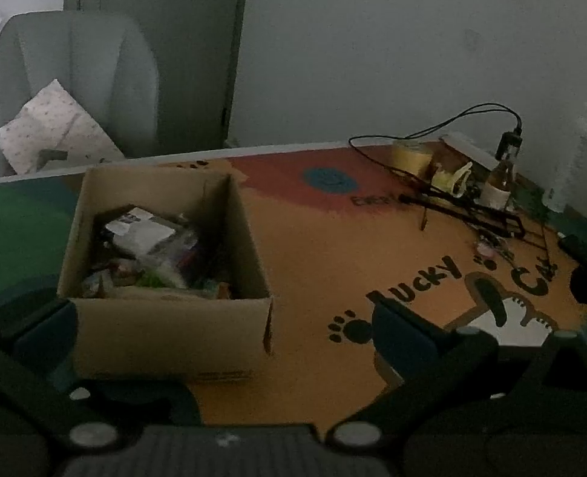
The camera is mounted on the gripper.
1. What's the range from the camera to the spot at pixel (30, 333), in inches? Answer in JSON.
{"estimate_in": 3.8}
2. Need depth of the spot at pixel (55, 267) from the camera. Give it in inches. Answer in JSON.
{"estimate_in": 17.2}
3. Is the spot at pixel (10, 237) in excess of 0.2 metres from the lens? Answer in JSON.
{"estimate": true}
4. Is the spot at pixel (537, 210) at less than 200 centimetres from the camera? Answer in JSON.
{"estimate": true}
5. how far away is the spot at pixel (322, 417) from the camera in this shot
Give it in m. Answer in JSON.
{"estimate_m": 0.364}
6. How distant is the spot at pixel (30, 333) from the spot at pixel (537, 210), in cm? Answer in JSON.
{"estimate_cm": 92.5}
